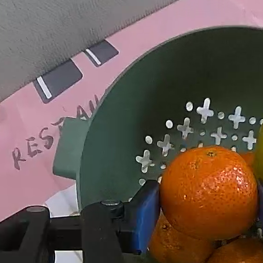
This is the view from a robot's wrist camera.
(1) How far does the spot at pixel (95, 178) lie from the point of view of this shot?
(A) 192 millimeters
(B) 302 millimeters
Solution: A
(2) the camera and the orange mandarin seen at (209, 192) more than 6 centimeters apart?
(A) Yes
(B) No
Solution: A
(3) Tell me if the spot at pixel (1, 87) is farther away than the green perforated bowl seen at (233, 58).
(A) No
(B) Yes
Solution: B
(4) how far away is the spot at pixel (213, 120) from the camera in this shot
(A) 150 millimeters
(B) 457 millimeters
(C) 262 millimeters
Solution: C
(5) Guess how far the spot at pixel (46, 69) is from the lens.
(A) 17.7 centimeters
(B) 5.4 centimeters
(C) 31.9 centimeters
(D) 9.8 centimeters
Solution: C
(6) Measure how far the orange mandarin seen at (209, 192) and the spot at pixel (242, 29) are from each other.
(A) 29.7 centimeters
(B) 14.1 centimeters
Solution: B
